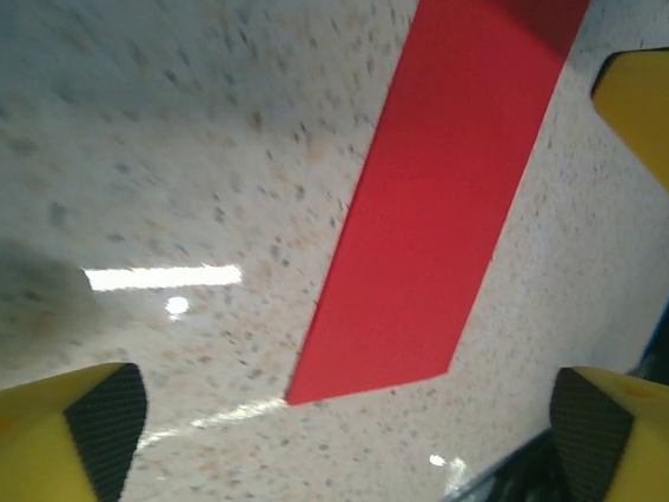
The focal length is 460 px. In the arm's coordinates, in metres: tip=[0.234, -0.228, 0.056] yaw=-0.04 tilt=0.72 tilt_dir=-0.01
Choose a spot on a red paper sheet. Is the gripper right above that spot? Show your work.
Red paper sheet: at (503, 1)
Where the gripper would land: (234, 287)
Offset right in the picture ≈ 0.108 m
Offset up in the picture ≈ 0.070 m
Picture right, in the arm's axes = (cos(yaw), sin(yaw)) = (cos(-0.04), sin(-0.04)) = (0.999, -0.040)
Picture up, in the arm's axes = (-sin(yaw), cos(yaw)) = (0.040, 0.999)
Move = offset right × picture right + offset up × picture up = 0.108 × (0.999, -0.040) + 0.070 × (0.040, 0.999) = (0.111, 0.066) m
New position = tip + move = (0.234, -0.228) + (0.111, 0.066) = (0.345, -0.162) m
Distance to move = √(0.111² + 0.066²) = 0.129 m
Lined up (within 0.02 m)? 0.129 ≥ 0.02, so no
